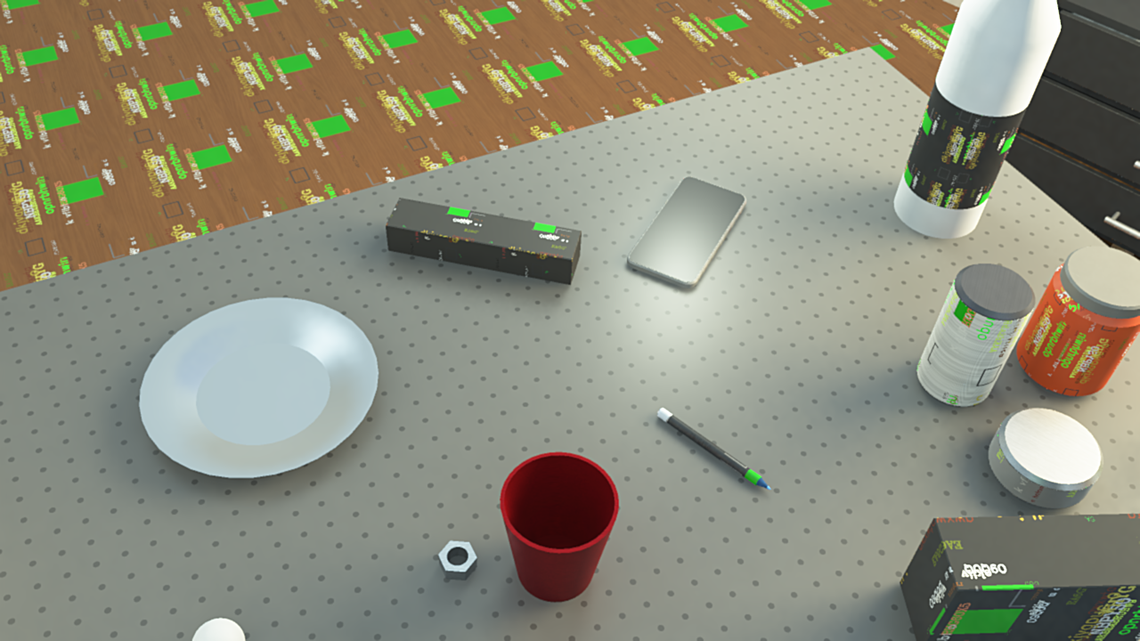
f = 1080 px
Query: Distance of the pen seen at x=712, y=448 from the lens?
Result: Approximately 916 millimetres.
Query: Estimate the distance from the camera to the jar seen at x=1083, y=321.
Result: Maybe 916 millimetres.
Query: Seen from the camera, which is farther off, the surface at x=437, y=20 or the cup seen at x=557, y=519?
Result: The surface at x=437, y=20 is the farther one.
Query: Give me the range from the camera to the plate seen at x=258, y=387.
Result: About 944 millimetres.
Query: How far off is the surface at x=457, y=323 from whoever took this picture?
Result: I'd estimate 1011 millimetres.
Query: From this vantage point, how far off is the surface at x=443, y=231?
Result: The camera is 1044 millimetres from the surface at x=443, y=231.
Query: Give me the range from the camera to the surface at x=471, y=404.
Result: Its depth is about 947 millimetres.
